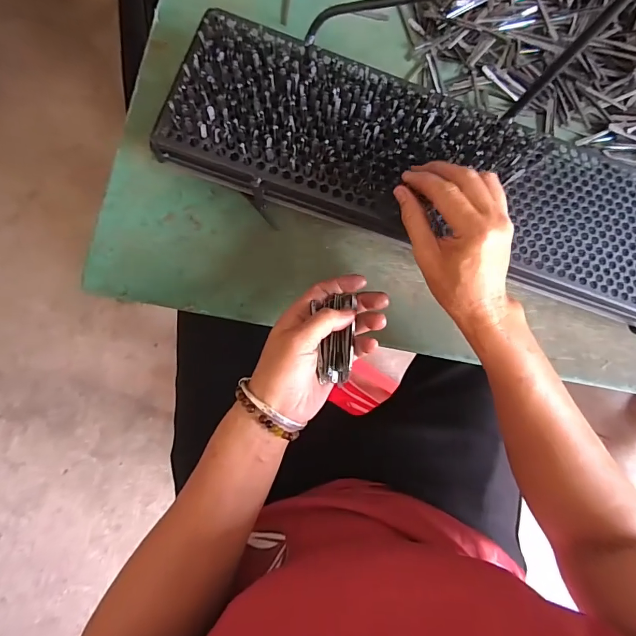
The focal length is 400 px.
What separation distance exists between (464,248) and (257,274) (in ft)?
0.693

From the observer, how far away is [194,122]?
0.323 metres

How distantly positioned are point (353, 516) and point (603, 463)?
0.707ft

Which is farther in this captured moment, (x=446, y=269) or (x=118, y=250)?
(x=118, y=250)

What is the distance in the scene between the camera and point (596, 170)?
367mm

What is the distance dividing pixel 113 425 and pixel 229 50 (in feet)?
3.028

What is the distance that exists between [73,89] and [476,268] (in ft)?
3.979

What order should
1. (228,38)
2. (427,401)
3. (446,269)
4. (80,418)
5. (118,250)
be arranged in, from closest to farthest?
(446,269), (228,38), (118,250), (427,401), (80,418)

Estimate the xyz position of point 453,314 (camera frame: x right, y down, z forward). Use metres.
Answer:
(0.109, -0.005, 0.310)

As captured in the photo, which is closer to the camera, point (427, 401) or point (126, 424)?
point (427, 401)

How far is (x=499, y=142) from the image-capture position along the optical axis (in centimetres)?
33.6

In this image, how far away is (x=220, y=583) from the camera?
0.332 meters

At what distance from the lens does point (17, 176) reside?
3.330 ft

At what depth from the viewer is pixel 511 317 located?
1.001ft

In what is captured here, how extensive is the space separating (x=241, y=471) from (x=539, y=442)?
23.2 centimetres

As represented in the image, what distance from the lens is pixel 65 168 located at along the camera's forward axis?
1.092 m

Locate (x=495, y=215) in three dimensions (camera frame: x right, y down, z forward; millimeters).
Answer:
(129, -76, 272)

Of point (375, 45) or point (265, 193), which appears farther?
point (375, 45)

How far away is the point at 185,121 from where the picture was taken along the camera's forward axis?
0.322m

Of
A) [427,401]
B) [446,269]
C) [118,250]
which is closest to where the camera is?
[446,269]

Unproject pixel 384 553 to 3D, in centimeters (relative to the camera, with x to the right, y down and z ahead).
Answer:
(5.7, 19.0, 34.4)

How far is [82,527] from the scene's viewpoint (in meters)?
1.011

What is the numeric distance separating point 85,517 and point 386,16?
3.810ft
